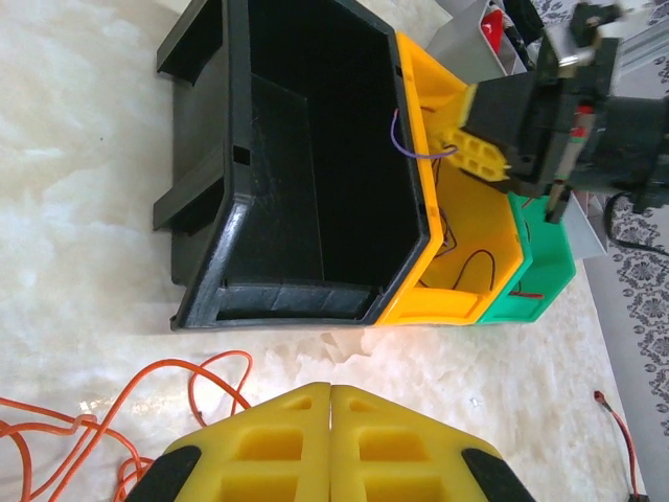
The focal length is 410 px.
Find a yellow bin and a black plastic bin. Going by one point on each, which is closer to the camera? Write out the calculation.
Yellow bin: pixel (456, 279), depth ≈ 32.9 cm
Black plastic bin: pixel (294, 208), depth ≈ 26.4 cm
Depths: 26.4 < 32.9
Closer: black plastic bin
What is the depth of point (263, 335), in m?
0.227
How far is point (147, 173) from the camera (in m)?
0.206
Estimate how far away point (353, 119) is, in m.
0.261
